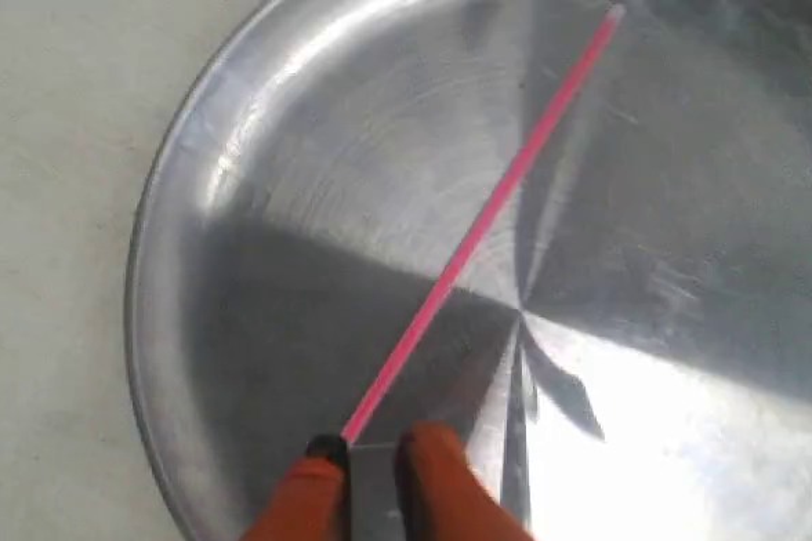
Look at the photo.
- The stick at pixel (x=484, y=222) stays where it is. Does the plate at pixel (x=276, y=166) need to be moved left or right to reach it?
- Right.
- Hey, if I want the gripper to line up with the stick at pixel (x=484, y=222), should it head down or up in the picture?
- Up.
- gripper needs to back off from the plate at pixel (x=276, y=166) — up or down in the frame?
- Down.
